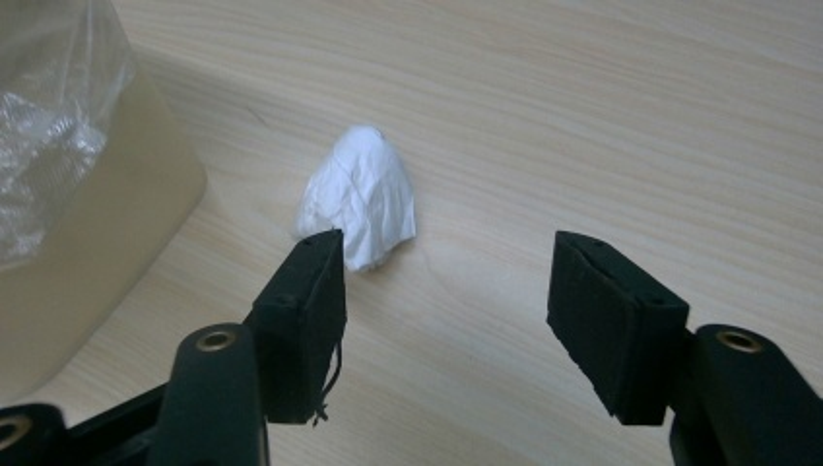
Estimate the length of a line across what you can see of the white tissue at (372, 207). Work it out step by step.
True size ≈ 5.3 cm
Edges: (319, 169), (412, 236)
Apparent size = √((412 − 319)² + (236 − 169)²) = 115 px
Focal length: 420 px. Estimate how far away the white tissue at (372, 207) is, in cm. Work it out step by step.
Depth = focal length × true size / apparent size = 420 × 5.3 / 115 = 19.4 cm
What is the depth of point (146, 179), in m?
0.184
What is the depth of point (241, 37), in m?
0.289
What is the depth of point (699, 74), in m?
0.271
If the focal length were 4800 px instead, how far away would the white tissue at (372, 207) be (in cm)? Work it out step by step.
Depth = focal length × true size / apparent size = 4800 × 5.3 / 115 = 221.2 cm
